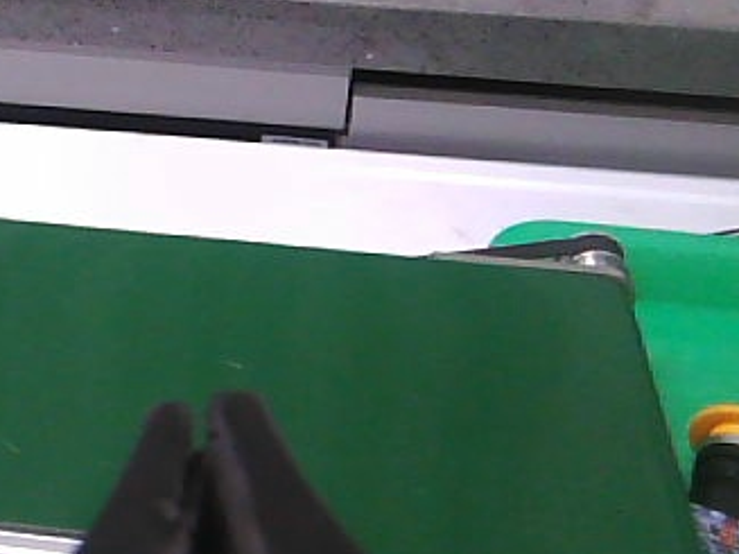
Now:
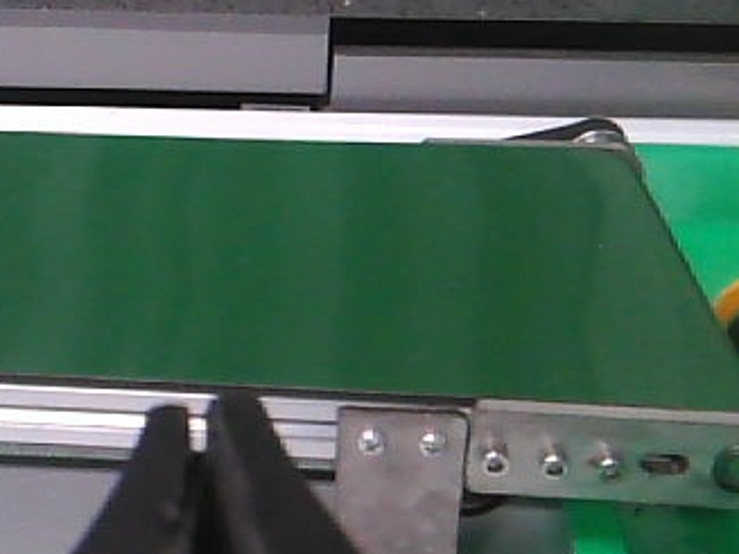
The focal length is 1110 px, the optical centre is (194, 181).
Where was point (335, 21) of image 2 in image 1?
[357, 71]
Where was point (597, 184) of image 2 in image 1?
[586, 316]
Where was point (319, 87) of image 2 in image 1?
[338, 123]
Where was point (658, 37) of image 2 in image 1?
[669, 96]
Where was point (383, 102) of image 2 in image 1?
[398, 140]
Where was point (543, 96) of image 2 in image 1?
[553, 144]
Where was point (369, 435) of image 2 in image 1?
out of view
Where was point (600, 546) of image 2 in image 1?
out of view
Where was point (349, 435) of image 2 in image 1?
out of view
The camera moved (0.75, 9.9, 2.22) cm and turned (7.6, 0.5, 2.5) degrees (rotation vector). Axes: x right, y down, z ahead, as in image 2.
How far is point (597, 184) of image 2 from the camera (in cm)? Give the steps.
Same point in image 1: (586, 316)
Lens distortion: small
Without the rotation = (586, 316) rotated by (-7.6, -0.5, -2.5) degrees = (593, 450)
Disparity in y = 450 - 184 = 266 px
Pixels from centre = 450 - 181 = 269 px
Depth = (focal length × move down - pixels from centre × move ahead) / disparity = (1110 × 9.9 - 269 × 2.22) / 266 = (10989 - 597.18) / 266 = 10391.82 / 266 = 39.1 cm
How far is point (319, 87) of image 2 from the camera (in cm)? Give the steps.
Same point in image 1: (338, 123)
Lens distortion: small
Without the rotation = (338, 123) rotated by (-7.6, -0.5, -2.5) degrees = (329, 264)
Disparity in y = 264 - 87 = 177 px
Pixels from centre = 264 - 181 = 83 px
Depth = (focal length × move down - pixels from centre × move ahead) / disparity = (1110 × 9.9 - 83 × 2.22) / 177 = (10989 - 184.26) / 177 = 10804.74 / 177 = 61.0 cm
